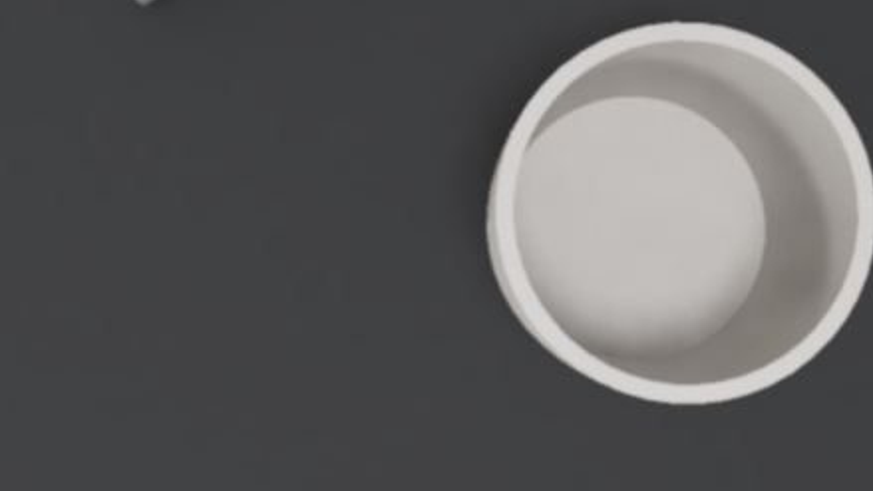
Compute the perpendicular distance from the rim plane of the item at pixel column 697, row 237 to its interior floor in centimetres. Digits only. 4.9
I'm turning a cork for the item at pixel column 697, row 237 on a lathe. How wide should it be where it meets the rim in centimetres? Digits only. 4.8
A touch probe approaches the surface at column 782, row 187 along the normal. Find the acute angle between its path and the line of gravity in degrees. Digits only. 87
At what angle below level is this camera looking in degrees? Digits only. 87
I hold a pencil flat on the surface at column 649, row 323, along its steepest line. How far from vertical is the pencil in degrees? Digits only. 90
